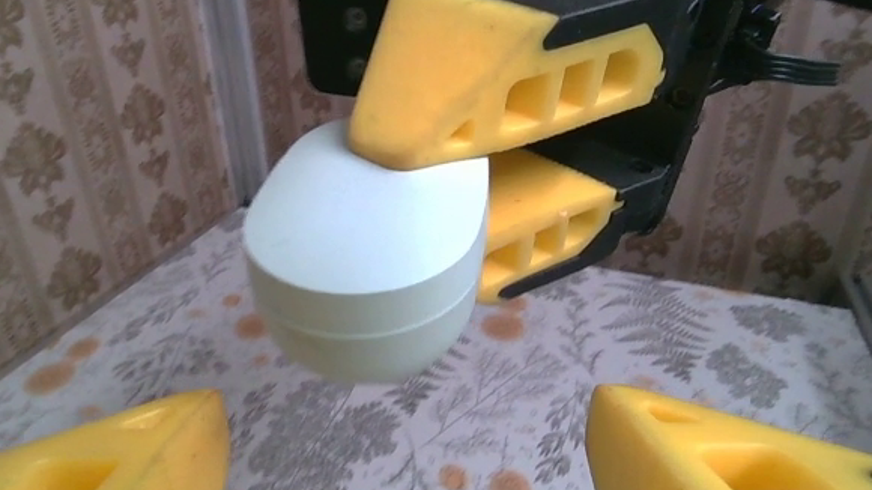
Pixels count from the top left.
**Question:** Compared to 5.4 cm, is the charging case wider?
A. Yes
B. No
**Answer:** B

